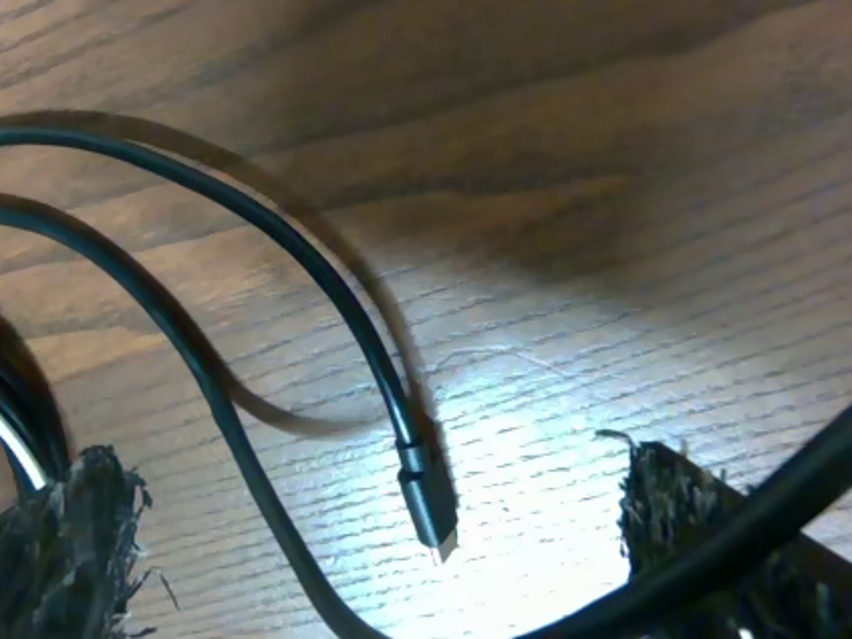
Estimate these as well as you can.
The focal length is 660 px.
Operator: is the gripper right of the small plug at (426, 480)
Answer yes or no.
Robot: No
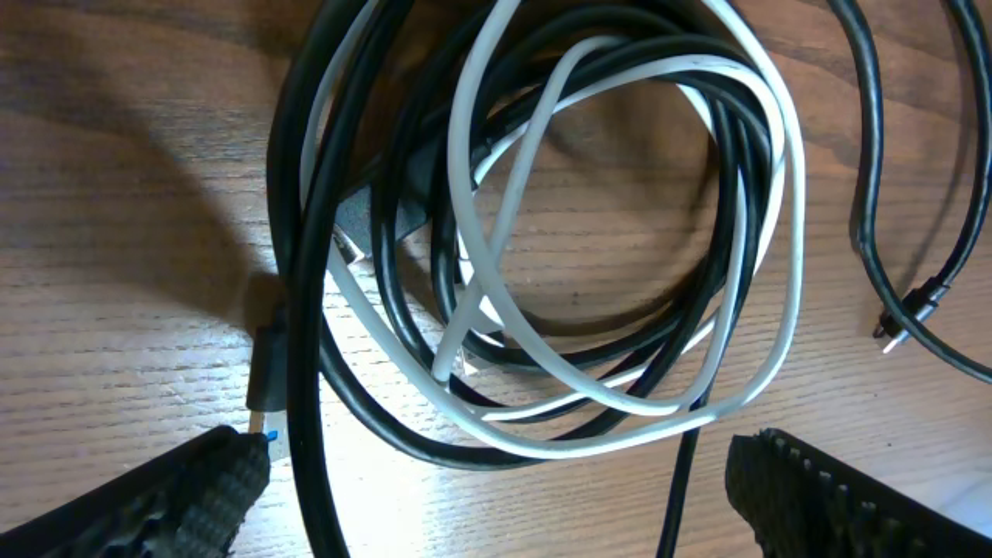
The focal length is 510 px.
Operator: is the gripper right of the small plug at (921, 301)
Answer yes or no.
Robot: No
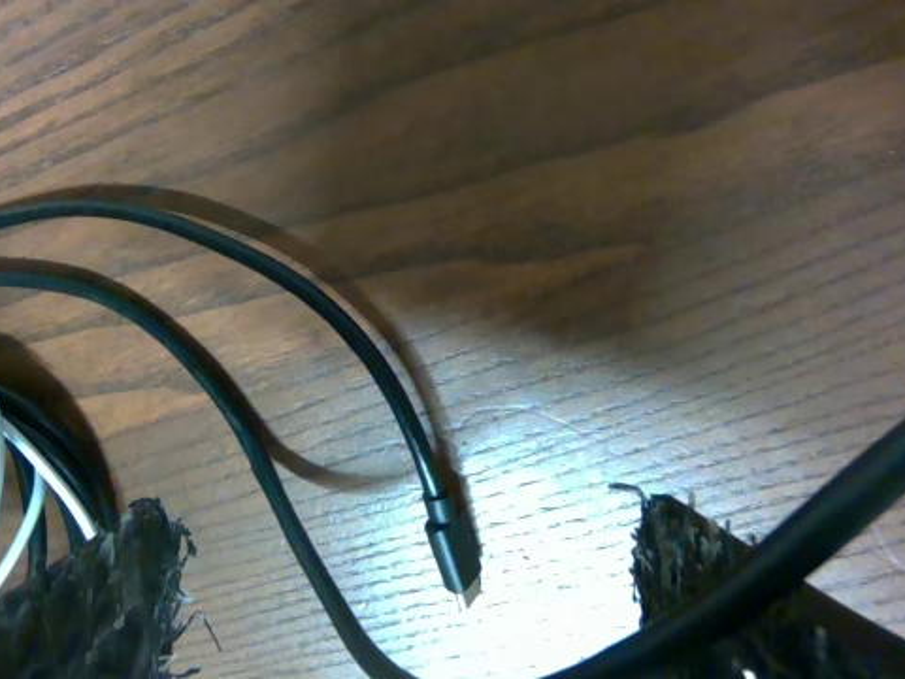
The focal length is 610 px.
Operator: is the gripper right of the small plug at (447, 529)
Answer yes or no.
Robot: No
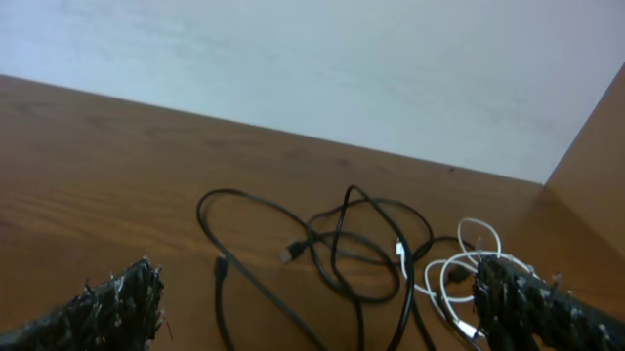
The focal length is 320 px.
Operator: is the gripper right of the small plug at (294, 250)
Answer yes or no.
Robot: Yes
